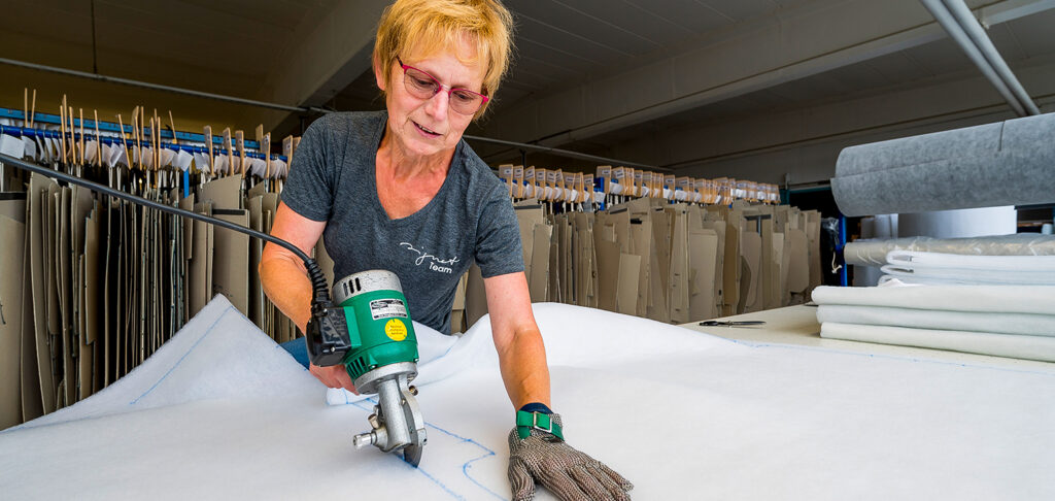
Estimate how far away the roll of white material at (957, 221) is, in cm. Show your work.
Edge pixels: (897, 228), (1016, 220)
Actual span across the line of sight: about 33.4 cm
Span in pixels = sqrt((1016 - 897)^2 + (228 - 220)^2) = 119 px
Focal length: about 530 px
Depth = focal length * actual span / span in pixels = 530 * 33.4 / 119 = 148.8 cm
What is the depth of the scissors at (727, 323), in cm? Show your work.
Edge pixels: (698, 322), (764, 323)
Actual span across the line of sight: about 18.6 cm
Span in pixels = sqrt((764 - 698)^2 + (323 - 322)^2) = 66 px
Depth = focal length * actual span / span in pixels = 530 * 18.6 / 66 = 149.4 cm
